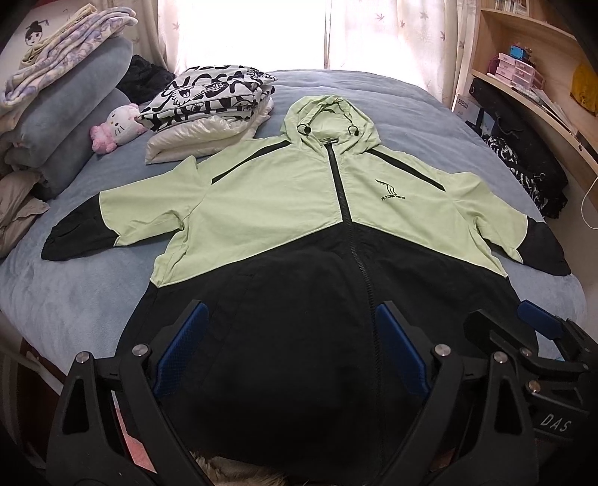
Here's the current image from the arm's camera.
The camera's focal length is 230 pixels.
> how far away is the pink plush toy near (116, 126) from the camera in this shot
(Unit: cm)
Close to 57.5 centimetres.
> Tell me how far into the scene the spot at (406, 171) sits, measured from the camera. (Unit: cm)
Its depth is about 46.3 centimetres.
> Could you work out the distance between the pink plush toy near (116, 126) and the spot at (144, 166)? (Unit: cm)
Straight line: 31.7 centimetres.
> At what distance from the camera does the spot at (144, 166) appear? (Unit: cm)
It's roughly 51.6 centimetres from the lens.
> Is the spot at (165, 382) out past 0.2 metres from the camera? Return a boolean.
false
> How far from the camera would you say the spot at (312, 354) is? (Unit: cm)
It's about 22.5 centimetres away.
